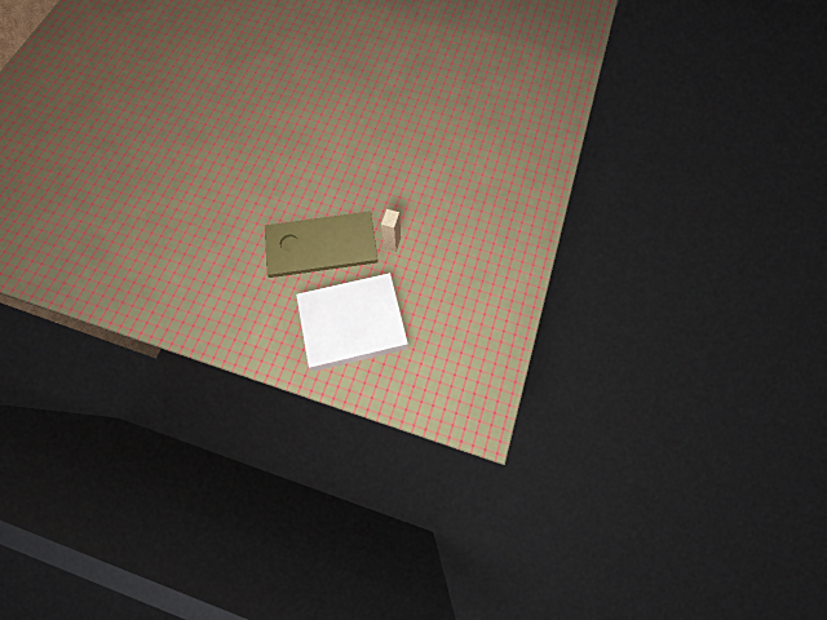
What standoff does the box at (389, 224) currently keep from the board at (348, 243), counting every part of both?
1.3 cm
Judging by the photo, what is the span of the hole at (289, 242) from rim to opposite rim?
3.0 cm
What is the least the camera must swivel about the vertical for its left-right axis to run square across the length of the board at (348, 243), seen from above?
81 deg
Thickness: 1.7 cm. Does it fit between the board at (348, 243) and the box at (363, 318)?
Yes
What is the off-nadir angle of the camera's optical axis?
18 deg
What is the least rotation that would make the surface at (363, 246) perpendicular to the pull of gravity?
0 deg
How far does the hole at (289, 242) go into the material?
0.7 cm
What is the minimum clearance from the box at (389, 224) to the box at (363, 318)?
5.1 cm
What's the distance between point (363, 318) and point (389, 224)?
14.3 cm
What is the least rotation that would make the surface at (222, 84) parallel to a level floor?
0 deg
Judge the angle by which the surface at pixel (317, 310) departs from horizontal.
0 deg
